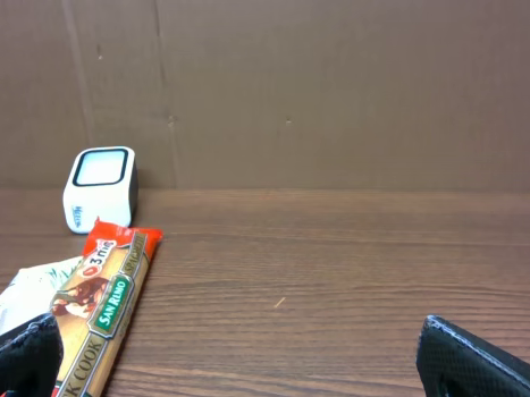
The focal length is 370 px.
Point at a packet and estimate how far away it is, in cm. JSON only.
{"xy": [95, 298], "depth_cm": 33.4}
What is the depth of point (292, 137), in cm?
61.0
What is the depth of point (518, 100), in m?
0.553
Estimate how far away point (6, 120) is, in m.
0.644
